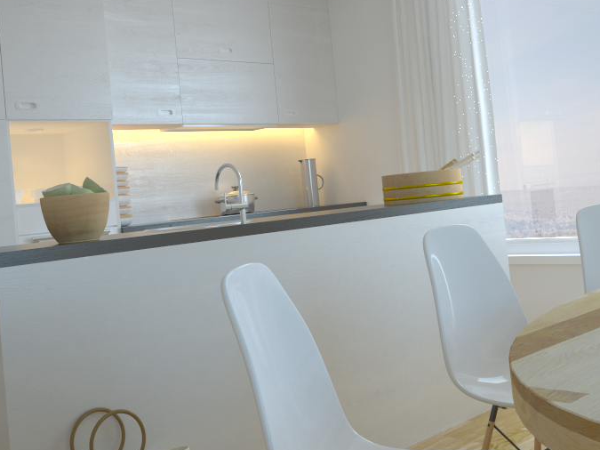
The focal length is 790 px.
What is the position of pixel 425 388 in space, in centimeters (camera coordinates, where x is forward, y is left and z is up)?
(325, -51, -66)

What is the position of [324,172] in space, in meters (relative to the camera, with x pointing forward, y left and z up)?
(6.01, -0.18, 0.40)

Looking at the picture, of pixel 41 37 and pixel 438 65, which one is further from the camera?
pixel 438 65

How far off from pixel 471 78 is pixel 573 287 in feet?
4.67

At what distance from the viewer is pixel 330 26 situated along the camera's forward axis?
229 inches

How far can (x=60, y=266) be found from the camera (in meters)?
2.20

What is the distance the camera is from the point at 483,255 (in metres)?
2.33

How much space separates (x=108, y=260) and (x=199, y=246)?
12.6 inches

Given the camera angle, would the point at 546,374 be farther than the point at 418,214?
No

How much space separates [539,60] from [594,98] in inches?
16.8

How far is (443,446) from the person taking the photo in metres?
3.12

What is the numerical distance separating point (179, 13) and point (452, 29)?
1.74 meters

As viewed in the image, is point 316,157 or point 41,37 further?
point 316,157

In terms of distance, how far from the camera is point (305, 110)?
18.4 feet

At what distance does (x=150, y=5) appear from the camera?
15.6 feet

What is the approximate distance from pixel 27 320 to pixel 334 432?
95 cm

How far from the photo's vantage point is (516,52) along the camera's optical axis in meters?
4.81

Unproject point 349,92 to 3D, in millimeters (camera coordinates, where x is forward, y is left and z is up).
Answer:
(5734, -366, 977)

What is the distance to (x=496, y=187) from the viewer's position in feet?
15.9

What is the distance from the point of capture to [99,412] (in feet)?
7.43

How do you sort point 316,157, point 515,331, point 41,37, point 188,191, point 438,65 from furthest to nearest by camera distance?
point 316,157 → point 188,191 → point 438,65 → point 41,37 → point 515,331

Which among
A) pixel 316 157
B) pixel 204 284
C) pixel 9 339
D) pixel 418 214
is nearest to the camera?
pixel 9 339

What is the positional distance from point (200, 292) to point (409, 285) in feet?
3.38
